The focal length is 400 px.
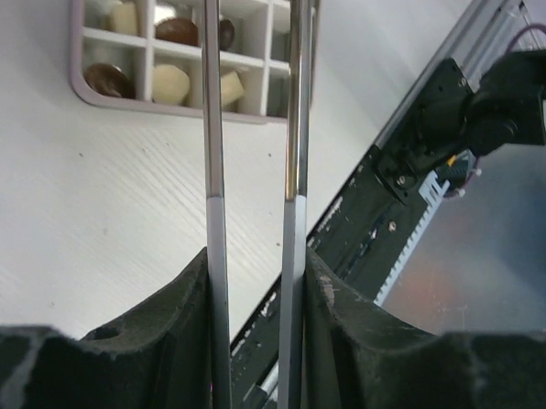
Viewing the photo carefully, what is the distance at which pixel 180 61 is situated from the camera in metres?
0.293

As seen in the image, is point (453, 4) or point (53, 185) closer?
point (53, 185)

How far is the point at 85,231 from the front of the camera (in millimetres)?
294

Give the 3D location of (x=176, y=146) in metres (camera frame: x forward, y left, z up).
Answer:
(0.330, 0.081, 0.048)

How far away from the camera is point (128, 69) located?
295 millimetres

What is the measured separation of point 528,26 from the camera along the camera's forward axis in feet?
2.005

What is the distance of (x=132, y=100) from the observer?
0.919 ft

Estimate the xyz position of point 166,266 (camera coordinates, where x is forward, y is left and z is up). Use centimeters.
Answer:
(32.7, 8.9, -5.2)

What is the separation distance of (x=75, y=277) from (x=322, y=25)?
333 millimetres

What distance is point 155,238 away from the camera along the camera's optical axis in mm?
322

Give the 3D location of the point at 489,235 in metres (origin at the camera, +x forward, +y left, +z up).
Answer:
(0.569, -0.308, -0.044)

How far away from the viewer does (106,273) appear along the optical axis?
0.992 feet

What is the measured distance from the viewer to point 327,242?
0.417 metres

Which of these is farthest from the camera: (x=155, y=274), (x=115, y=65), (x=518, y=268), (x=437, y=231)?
(x=518, y=268)

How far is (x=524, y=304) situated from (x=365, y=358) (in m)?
0.690

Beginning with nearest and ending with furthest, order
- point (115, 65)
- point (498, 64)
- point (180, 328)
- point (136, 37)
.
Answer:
1. point (180, 328)
2. point (136, 37)
3. point (115, 65)
4. point (498, 64)

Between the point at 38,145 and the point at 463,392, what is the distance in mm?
309

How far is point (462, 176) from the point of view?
52.8 cm

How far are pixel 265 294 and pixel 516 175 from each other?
1.498 feet

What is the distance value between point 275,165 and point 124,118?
0.470 ft

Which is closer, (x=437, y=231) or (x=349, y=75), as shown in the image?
(x=349, y=75)

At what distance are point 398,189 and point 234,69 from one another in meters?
0.242

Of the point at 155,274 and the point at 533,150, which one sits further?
the point at 533,150
